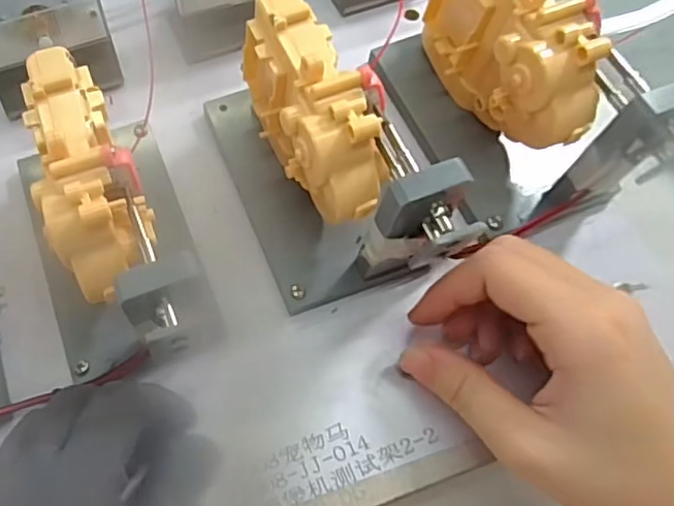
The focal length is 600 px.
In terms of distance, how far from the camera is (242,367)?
262 millimetres

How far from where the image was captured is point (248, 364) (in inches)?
10.38

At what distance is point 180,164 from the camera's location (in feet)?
0.971

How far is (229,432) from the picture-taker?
0.249m

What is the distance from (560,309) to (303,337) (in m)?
0.103

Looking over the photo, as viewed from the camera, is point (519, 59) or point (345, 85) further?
point (519, 59)

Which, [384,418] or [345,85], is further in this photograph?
[384,418]

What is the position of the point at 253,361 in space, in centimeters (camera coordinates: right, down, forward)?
(-3.9, 4.8, 26.5)

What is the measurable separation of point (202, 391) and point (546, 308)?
135 mm

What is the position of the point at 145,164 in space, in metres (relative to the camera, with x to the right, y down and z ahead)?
(-0.097, -0.044, 0.289)

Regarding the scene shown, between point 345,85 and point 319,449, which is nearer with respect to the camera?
point 345,85

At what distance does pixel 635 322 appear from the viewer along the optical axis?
23.5cm

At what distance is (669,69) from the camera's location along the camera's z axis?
1.532ft

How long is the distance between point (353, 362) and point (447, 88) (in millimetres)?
149

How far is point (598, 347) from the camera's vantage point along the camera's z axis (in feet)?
0.729

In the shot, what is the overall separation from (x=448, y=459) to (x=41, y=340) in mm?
183

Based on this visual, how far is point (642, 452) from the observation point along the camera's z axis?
0.224 meters

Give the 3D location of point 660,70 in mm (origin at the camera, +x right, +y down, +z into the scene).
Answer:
(213, -126, 466)

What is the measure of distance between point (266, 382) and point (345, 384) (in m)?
0.034

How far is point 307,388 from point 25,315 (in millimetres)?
135

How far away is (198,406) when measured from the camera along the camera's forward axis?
247mm
